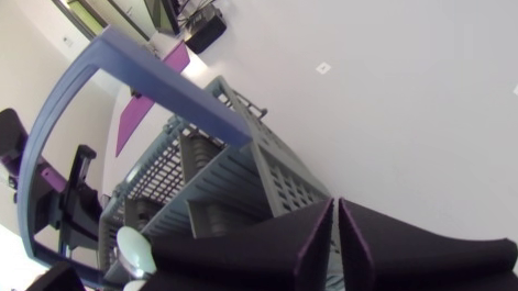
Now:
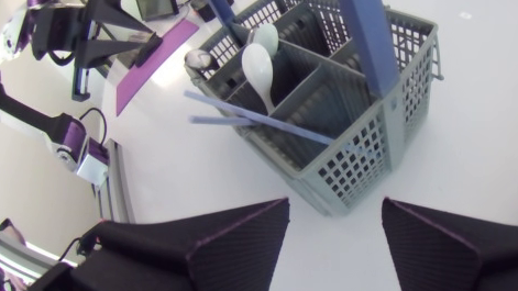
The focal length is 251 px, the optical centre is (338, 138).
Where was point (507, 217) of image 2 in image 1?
out of view
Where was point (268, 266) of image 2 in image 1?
on the gripper
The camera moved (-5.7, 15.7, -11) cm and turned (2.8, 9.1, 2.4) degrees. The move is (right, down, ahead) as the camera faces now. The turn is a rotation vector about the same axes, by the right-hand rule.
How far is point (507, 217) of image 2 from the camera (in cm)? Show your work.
Same point in image 1: out of view, so can't triangulate
Depth ≈ 18.8 cm
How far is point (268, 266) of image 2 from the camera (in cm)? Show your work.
Same point in image 1: it moves with the camera, so can't triangulate
Depth ≈ 9.2 cm
